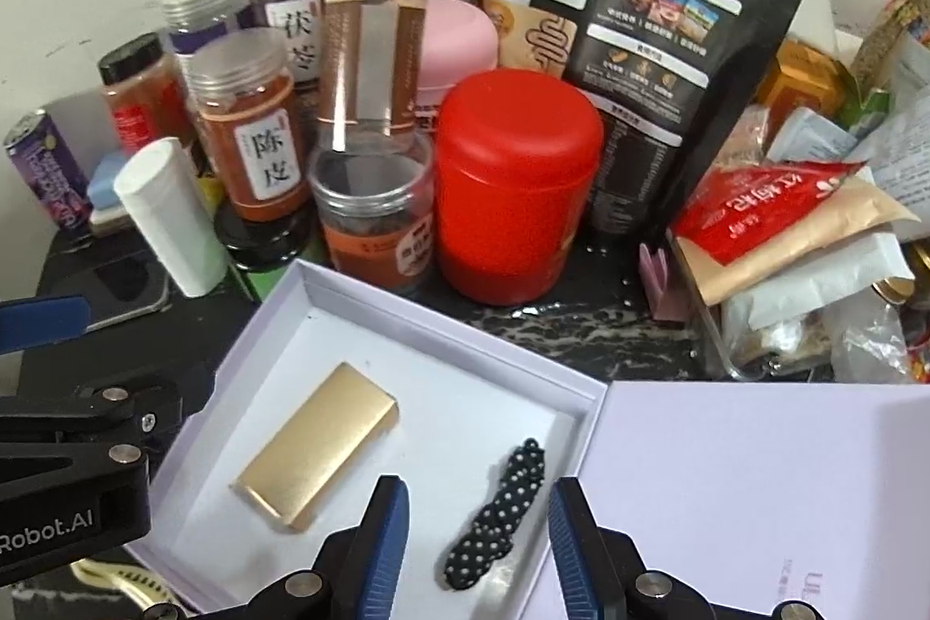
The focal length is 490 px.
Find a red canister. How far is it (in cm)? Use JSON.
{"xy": [513, 190], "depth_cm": 26.5}
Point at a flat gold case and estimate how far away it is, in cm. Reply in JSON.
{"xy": [317, 454], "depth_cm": 27.2}
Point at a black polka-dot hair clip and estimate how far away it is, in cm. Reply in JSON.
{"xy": [497, 526], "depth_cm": 27.6}
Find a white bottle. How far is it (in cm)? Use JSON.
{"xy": [169, 218], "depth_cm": 28.6}
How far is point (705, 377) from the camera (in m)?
0.358
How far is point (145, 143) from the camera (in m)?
0.317
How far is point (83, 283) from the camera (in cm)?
35.6
